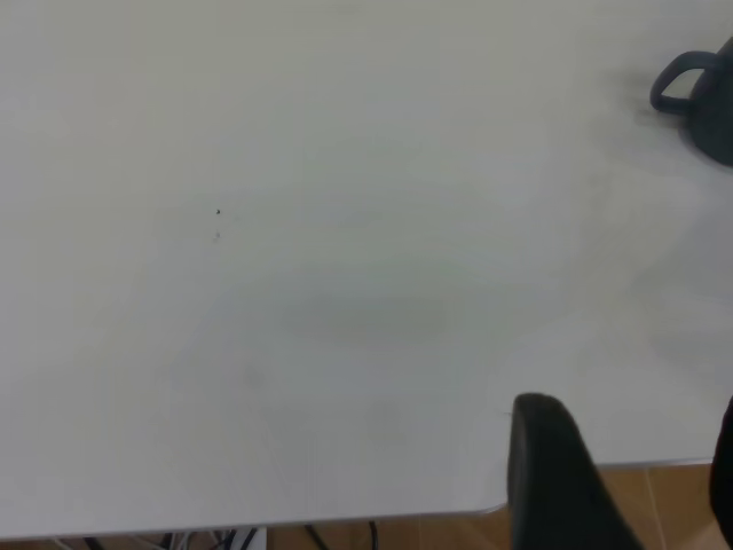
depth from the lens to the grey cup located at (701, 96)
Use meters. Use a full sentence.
The grey cup located at (701, 96) appears at a camera distance of 0.536 m.

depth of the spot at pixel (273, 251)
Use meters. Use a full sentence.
The spot at pixel (273, 251) appears at a camera distance of 0.536 m.

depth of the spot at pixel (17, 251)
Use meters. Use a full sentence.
The spot at pixel (17, 251) appears at a camera distance of 0.540 m.

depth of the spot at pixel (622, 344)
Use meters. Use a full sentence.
The spot at pixel (622, 344) appears at a camera distance of 0.499 m.

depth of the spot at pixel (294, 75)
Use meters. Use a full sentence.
The spot at pixel (294, 75) appears at a camera distance of 0.609 m.

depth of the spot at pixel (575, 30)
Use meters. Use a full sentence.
The spot at pixel (575, 30) appears at a camera distance of 0.624 m.

